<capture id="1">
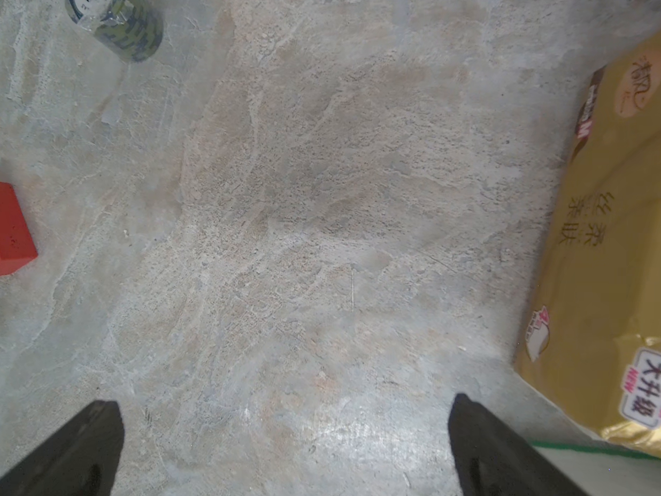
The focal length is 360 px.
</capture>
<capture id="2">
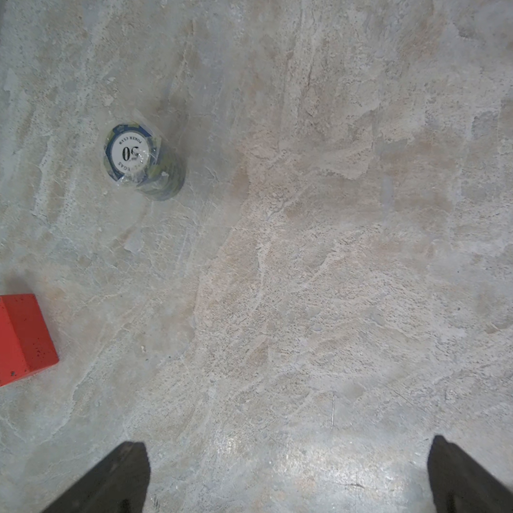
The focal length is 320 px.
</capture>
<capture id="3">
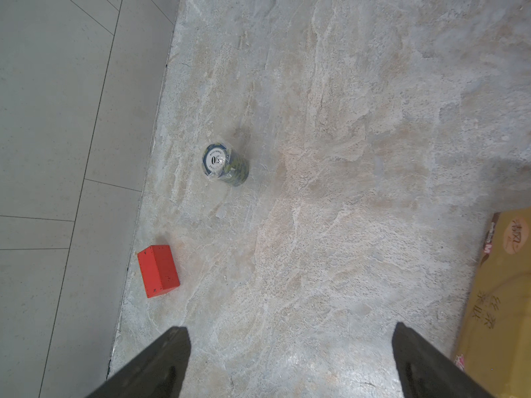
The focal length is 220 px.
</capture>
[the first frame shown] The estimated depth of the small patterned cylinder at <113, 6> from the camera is 203 millimeters.
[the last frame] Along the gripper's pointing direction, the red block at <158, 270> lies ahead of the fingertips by 156 millimeters.
